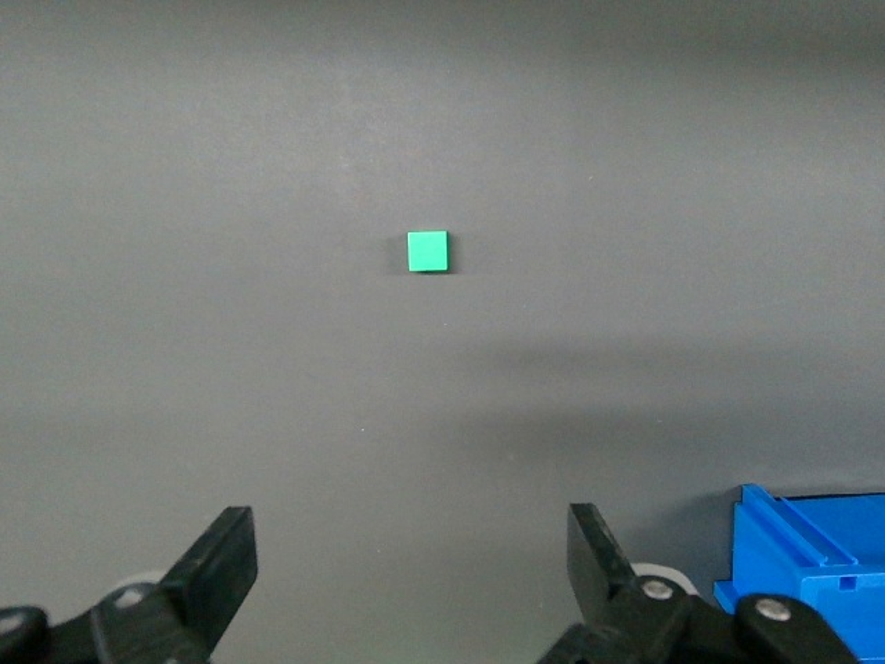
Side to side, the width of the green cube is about 3.6 cm.
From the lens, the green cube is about 49.5 cm away.
